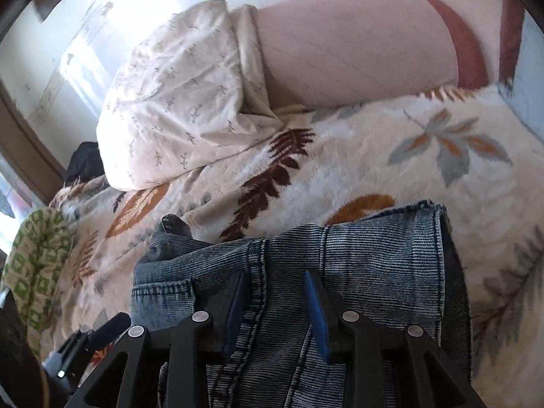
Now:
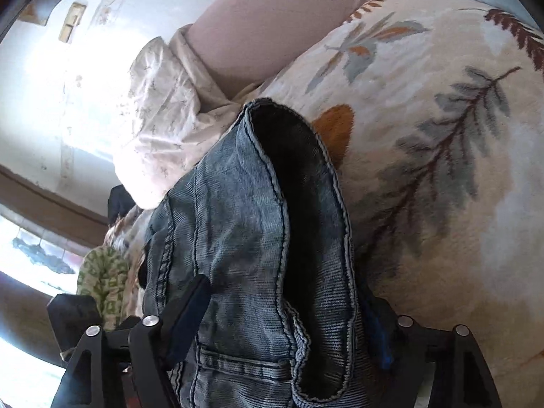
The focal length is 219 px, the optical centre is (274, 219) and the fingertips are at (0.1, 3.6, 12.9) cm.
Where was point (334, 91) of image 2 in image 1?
[429, 185]
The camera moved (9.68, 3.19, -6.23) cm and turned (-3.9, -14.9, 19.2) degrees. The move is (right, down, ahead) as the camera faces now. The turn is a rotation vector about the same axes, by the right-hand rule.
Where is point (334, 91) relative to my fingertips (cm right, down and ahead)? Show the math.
Same point in image 1: (429, 185)
Lens distortion: too large to triangulate
Depth ≈ 17.8 cm
Right of the camera ≈ 5.8 cm
Down from the camera ≈ -12.2 cm
Offset = (right, down, depth) − fingertips = (5.8, -12.2, 17.8) − (0.1, 3.6, 12.9) = (5.7, -15.8, 4.9) cm
If I closed now, would that point be between the fingertips? no
